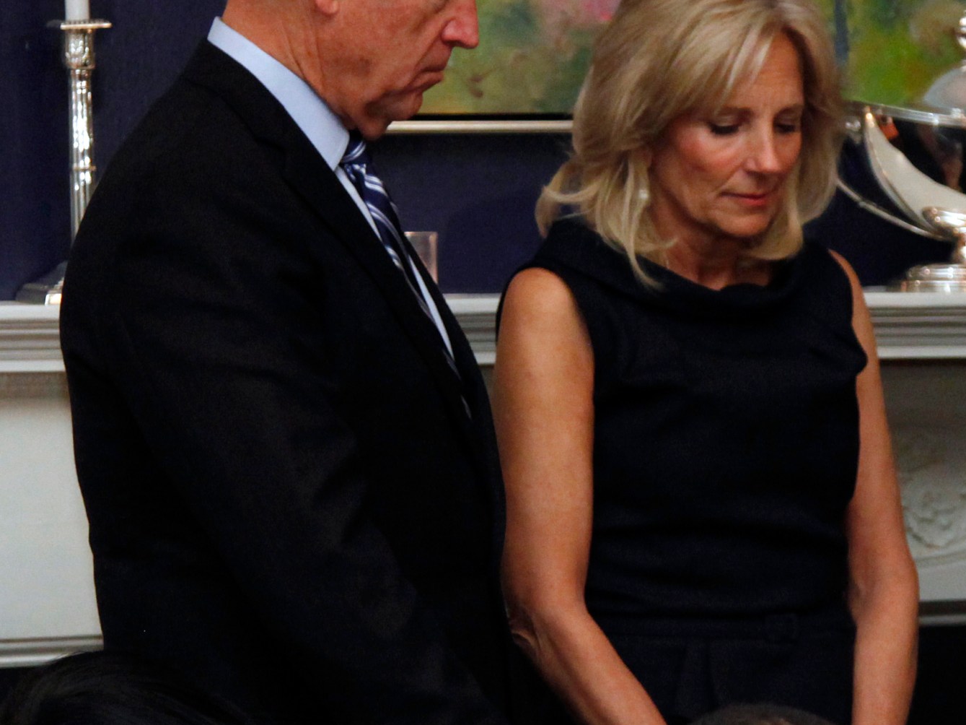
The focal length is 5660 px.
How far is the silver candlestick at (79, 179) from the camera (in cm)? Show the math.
Edges: (84, 18), (46, 304)
True span ≈ 25.3 cm
Span in the image = √((84 − 46)² + (304 − 18)²) = 289 px
Distance = focal length × true span ÷ span in the image = 5660 × 25.3 ÷ 289 = 495.5 cm
